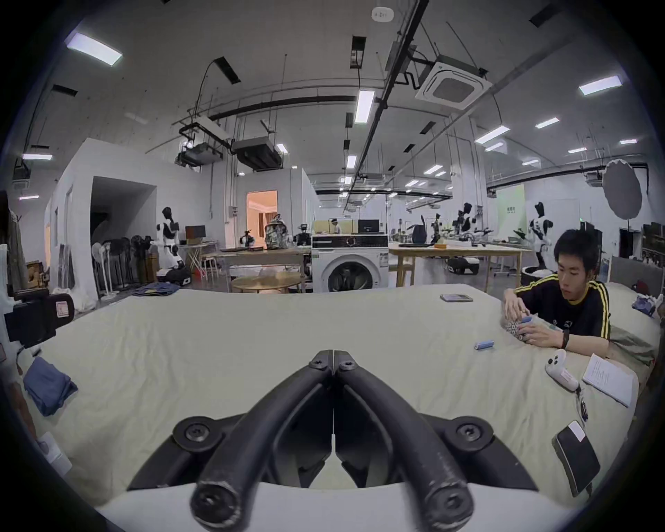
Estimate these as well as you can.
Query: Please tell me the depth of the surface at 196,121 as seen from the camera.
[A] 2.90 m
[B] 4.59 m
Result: [A] 2.90 m
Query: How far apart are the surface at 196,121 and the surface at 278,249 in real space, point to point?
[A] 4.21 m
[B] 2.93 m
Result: [A] 4.21 m
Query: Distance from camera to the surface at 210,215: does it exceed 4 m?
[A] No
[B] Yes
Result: [B] Yes
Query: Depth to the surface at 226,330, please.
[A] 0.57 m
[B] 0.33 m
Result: [A] 0.57 m
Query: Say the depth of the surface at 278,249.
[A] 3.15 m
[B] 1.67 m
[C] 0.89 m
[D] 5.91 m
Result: [B] 1.67 m
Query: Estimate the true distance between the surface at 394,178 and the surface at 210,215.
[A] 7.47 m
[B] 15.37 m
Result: [A] 7.47 m
